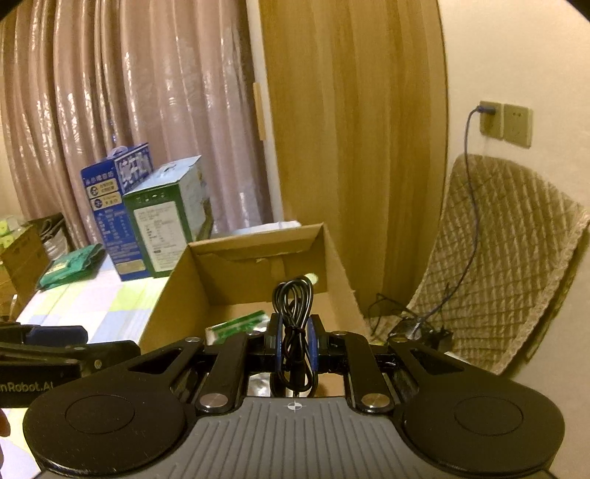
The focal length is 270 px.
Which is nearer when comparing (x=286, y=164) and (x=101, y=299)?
(x=101, y=299)

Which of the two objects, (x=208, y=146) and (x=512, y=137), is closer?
(x=512, y=137)

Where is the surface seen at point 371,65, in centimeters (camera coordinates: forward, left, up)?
(54.9, -19.3, 47.0)

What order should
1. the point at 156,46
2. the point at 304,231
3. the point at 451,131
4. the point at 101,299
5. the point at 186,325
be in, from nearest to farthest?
the point at 186,325
the point at 304,231
the point at 101,299
the point at 451,131
the point at 156,46

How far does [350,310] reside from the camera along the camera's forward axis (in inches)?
10.94

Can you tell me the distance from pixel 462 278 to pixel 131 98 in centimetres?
165.3

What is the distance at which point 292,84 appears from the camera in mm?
558

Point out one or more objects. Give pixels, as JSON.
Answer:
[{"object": "coiled black cable", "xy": [293, 324]}]

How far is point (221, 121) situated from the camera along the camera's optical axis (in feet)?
4.158

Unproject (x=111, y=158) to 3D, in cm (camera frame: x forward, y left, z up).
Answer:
(43.0, 35.5, 18.8)

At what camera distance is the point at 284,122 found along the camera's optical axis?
1.975 feet

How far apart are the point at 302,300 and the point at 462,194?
629 millimetres

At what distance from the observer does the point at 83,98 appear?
3.394 feet

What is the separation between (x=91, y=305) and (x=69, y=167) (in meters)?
1.303

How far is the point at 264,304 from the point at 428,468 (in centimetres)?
43.2

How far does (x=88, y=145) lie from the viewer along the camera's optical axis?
1.182 metres

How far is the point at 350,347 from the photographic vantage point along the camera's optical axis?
8.7 cm

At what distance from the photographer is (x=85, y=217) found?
136.7 centimetres
